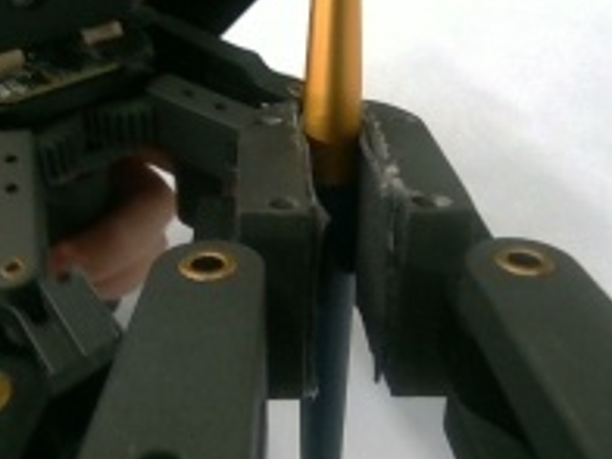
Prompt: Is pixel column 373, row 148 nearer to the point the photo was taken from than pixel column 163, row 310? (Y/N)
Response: N

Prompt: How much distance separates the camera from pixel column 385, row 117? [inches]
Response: Its depth is about 4.2 in.

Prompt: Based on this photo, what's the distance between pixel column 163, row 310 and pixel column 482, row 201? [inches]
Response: Close to 7.5 in.

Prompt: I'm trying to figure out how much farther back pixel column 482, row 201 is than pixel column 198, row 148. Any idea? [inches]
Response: Around 2.5 in, I think.

